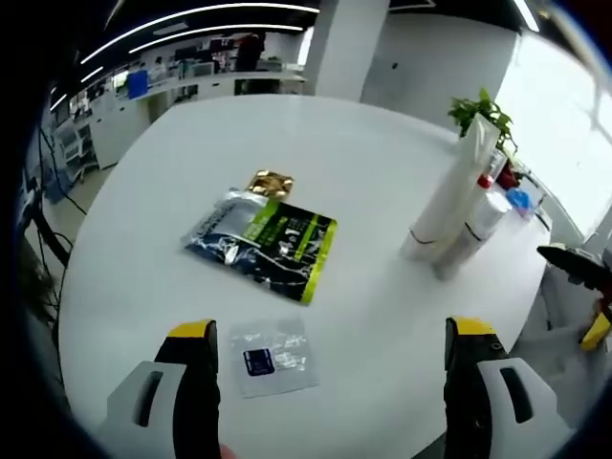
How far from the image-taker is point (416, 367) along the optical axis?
150mm

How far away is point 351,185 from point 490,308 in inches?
11.76

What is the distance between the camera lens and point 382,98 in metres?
2.561

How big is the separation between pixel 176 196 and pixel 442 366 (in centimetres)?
40.0

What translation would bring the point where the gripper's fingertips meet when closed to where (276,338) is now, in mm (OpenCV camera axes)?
(-39, 36, 28)

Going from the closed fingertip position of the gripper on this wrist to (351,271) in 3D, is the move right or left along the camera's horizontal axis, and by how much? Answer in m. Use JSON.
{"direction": "right", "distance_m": 0.030}

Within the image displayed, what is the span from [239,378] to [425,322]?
0.617 ft

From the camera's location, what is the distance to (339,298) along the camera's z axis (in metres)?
0.190

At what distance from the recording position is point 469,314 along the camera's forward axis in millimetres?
199

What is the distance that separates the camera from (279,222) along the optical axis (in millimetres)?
237

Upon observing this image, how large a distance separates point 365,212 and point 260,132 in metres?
0.328

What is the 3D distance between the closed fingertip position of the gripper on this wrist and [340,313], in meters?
0.062

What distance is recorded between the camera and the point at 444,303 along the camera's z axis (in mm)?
205

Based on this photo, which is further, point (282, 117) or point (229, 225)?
point (282, 117)

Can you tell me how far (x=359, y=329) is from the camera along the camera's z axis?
172 mm

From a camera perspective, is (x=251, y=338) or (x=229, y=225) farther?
(x=229, y=225)

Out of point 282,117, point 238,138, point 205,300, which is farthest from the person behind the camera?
point 282,117

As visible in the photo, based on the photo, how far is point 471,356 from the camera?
0.186 ft

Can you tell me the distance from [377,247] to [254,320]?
16.4cm

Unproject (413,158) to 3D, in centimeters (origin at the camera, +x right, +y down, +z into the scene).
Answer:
(24.5, -21.5, 49.6)

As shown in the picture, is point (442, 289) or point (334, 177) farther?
point (334, 177)

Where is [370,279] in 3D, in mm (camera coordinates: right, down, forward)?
(49, 47, 211)

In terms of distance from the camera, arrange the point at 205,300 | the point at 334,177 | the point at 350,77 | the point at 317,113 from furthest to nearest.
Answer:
1. the point at 350,77
2. the point at 317,113
3. the point at 334,177
4. the point at 205,300

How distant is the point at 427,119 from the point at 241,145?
2744 mm

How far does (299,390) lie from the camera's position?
12.6cm

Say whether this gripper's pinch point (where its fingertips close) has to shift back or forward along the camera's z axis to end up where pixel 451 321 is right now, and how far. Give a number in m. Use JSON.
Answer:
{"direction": "back", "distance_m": 0.034}

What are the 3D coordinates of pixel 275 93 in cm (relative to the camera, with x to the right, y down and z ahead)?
(-68.4, -196.4, 223.1)
